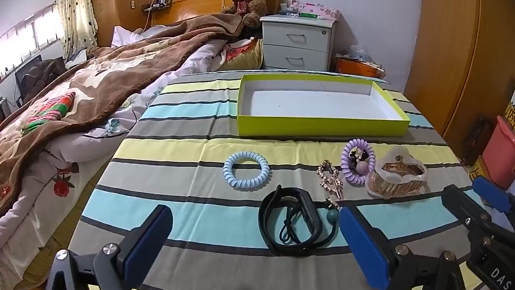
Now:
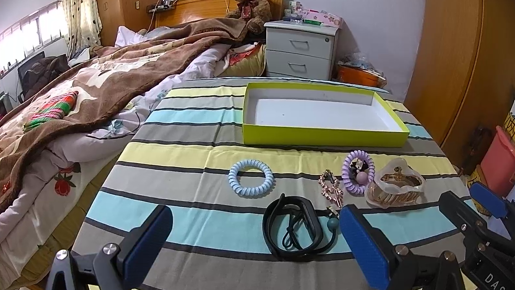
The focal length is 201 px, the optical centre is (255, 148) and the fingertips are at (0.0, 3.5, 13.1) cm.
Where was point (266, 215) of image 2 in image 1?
[262, 208]
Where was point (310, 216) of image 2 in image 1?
[308, 208]
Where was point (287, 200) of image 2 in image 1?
[284, 191]
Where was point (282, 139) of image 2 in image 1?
[278, 130]
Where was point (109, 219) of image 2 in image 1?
[104, 216]
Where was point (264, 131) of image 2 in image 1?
[260, 122]
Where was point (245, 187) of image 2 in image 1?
[241, 180]
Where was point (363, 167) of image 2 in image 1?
[363, 156]
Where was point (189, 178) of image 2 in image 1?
[184, 172]
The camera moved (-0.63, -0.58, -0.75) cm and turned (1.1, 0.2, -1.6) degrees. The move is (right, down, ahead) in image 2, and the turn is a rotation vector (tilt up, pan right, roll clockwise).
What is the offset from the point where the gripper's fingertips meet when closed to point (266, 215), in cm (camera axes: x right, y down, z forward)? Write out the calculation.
Match in image 1: (262, 208)
Lens distortion: small
Without the rotation = (262, 208) rotated by (-1.1, -0.2, 1.6) degrees = (260, 212)
Shift in x = 260 − 266 = -6 px, too small to triangulate
Estimated depth ≈ 18.7 cm
Right of the camera ≈ 1.1 cm
Down from the camera ≈ 6.5 cm
From the fingertips = (right, down, depth) − fingertips = (1.1, 6.5, 18.7) − (0.0, 3.5, 13.1) = (1.1, 3.0, 5.6) cm
Would closing now pinch that exact spot? no
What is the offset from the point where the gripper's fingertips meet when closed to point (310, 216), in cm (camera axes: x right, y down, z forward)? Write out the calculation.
Match in image 1: (308, 208)
Lens distortion: small
Without the rotation = (308, 208) rotated by (-1.1, -0.2, 1.6) degrees = (306, 214)
Shift in x = 306 − 310 = -4 px, too small to triangulate
Estimated depth ≈ 17.7 cm
Right of the camera ≈ 5.2 cm
Down from the camera ≈ 6.5 cm
From the fingertips = (right, down, depth) − fingertips = (5.2, 6.5, 17.7) − (0.0, 3.5, 13.1) = (5.2, 3.0, 4.6) cm
Would closing now pinch that exact spot? no
